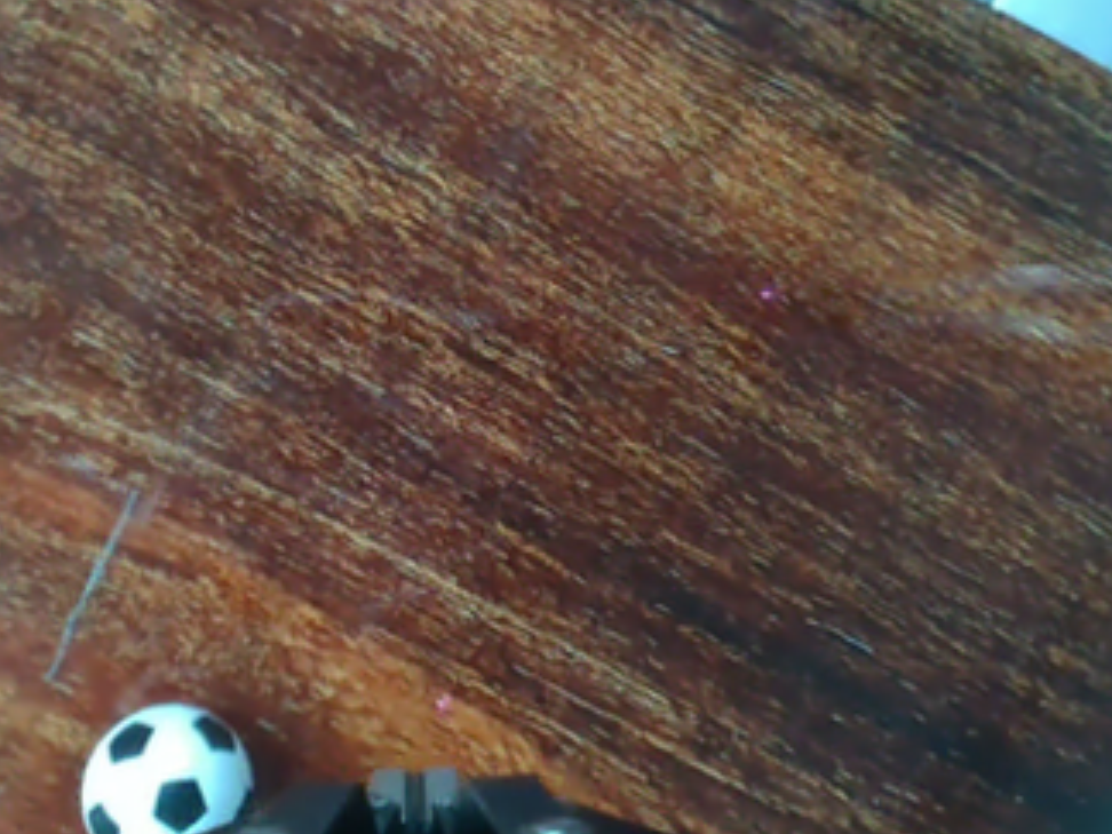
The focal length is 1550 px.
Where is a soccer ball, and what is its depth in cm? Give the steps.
Pixel: (166, 791)
Endpoints: (82, 806), (242, 744)
Span in pixels = √((242 − 82)² + (806 − 744)²) = 172 px
Physical span ≈ 3.4 cm
Depth = focal length × physical span ÷ span in pixels = 1550 × 3.4 ÷ 172 = 30.6 cm
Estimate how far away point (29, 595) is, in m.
0.343
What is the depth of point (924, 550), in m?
0.355
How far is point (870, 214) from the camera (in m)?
0.353
